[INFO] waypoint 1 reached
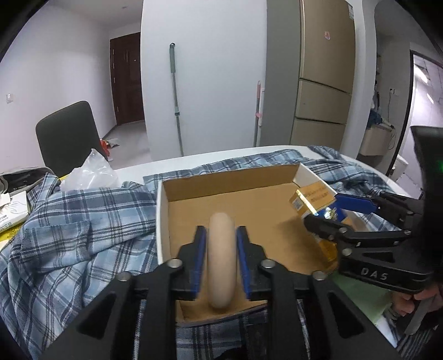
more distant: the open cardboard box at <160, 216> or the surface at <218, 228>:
The open cardboard box at <160, 216>
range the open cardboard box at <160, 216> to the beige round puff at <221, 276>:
10.8 centimeters
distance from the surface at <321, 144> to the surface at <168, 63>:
122.8 centimeters
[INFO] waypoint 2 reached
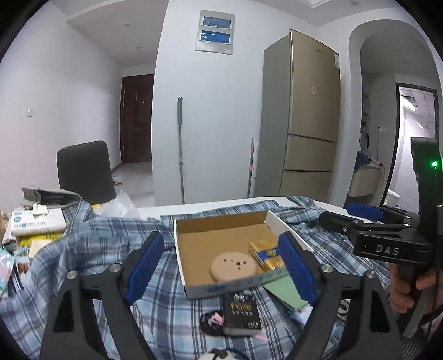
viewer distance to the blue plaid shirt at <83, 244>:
21.1 centimeters
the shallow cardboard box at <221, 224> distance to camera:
39.6 centimeters
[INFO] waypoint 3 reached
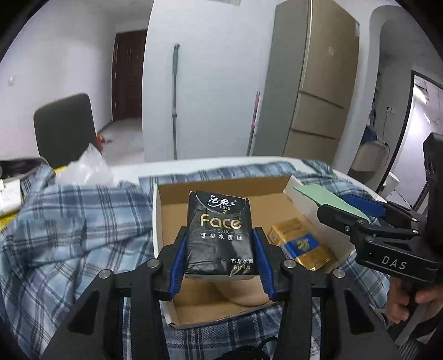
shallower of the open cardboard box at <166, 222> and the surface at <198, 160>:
The open cardboard box at <166, 222>
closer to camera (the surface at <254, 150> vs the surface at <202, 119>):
The surface at <202, 119>
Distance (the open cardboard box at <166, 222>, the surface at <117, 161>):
205.3 centimeters
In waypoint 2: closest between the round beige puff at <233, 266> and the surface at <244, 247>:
The round beige puff at <233, 266>
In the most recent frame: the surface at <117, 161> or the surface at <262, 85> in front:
The surface at <262, 85>
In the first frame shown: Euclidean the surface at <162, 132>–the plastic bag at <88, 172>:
108.8 centimeters
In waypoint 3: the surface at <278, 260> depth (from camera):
7.9 centimeters
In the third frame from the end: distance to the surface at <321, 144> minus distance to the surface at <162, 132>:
-18.0 centimeters
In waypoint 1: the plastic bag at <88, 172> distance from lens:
22.8 centimeters
